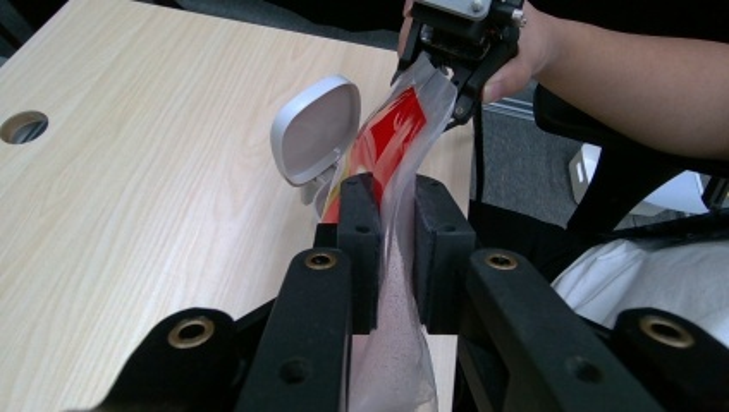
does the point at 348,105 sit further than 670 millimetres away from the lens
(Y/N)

N

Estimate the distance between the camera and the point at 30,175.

394 millimetres

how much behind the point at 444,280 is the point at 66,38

411 millimetres

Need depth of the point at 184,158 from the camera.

417 millimetres

